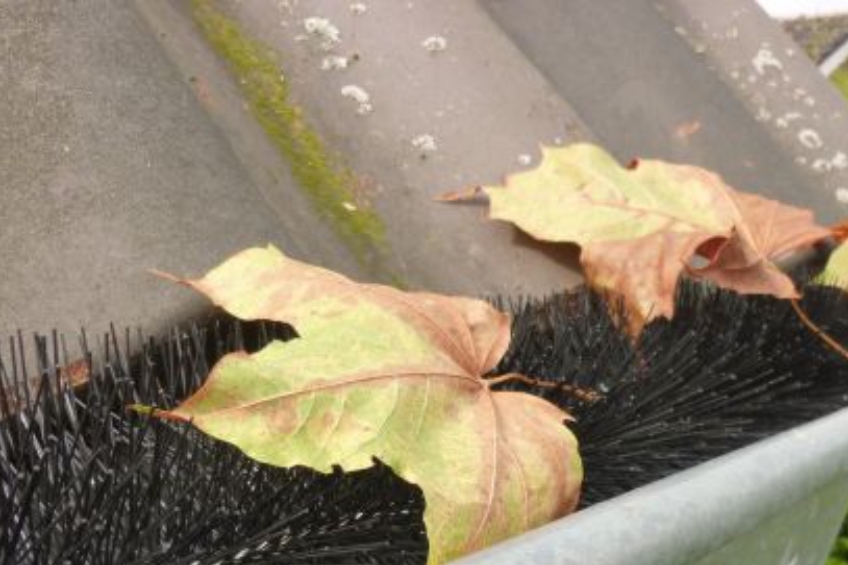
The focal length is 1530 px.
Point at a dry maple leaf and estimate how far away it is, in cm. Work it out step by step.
Pixel: (386, 397)
Edge pixels: (190, 284), (578, 493)
Apparent size = sqrt((578 - 190)**2 + (493 - 284)**2) = 441 px
Real size ~ 12.0 cm
Depth = focal length * real size / apparent size = 1530 * 12.0 / 441 = 41.6 cm
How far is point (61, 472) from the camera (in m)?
0.400
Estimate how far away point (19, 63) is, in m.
0.423
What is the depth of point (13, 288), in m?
0.415
